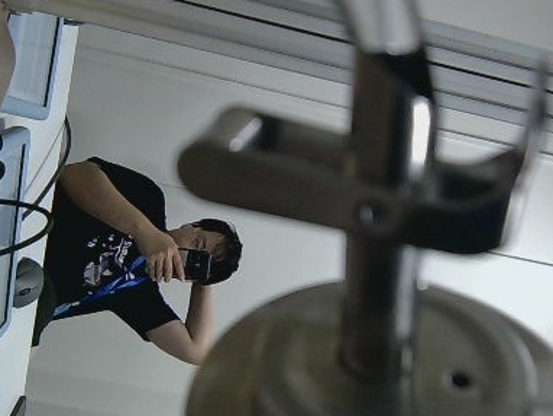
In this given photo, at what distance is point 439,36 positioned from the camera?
52.3cm

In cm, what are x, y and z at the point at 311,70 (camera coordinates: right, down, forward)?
(2.8, -10.7, 52.5)

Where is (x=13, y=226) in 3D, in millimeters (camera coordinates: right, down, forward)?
(-359, 26, 924)

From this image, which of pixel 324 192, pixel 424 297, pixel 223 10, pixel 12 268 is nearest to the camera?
pixel 324 192

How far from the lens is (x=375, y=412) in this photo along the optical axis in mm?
148

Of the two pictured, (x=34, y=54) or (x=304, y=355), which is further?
(x=34, y=54)

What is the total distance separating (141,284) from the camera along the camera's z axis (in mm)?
1959

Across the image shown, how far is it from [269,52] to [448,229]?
40.6 cm

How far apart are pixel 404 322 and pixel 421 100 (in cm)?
5.1

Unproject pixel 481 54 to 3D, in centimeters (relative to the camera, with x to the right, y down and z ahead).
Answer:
(16.1, -12.1, 52.7)

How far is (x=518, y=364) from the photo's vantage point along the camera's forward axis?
16.2 centimetres

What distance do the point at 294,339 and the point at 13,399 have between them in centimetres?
122.9

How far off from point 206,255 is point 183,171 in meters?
1.614

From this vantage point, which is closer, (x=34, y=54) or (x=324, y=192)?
(x=324, y=192)

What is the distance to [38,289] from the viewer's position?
112.3cm

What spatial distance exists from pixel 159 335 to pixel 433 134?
1874 mm

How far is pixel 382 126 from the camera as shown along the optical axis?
13.0 centimetres

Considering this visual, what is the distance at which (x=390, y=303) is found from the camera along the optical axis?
0.145m

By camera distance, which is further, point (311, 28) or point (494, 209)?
point (311, 28)

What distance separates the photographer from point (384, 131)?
131 mm

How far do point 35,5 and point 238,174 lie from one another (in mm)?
411

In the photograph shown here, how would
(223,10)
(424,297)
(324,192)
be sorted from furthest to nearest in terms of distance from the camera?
(223,10), (424,297), (324,192)

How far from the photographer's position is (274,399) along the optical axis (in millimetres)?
155
